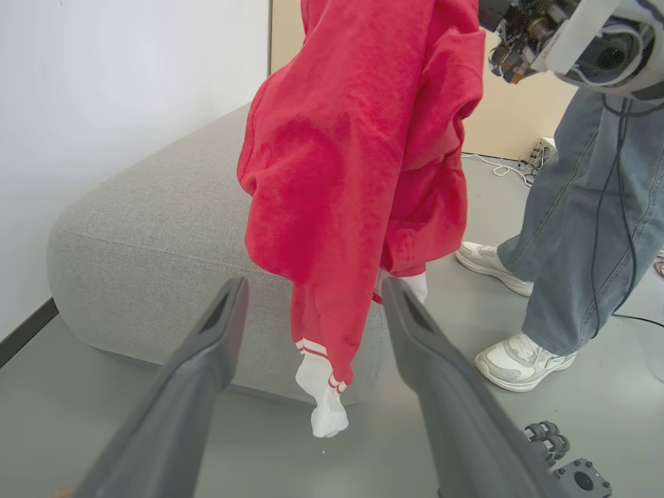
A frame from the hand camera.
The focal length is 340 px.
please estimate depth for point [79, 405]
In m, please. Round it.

0.59

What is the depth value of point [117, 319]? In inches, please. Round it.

19

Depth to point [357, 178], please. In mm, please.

213

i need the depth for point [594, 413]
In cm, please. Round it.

69

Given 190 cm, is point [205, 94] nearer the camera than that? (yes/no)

yes

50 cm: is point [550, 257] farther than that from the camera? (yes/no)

yes

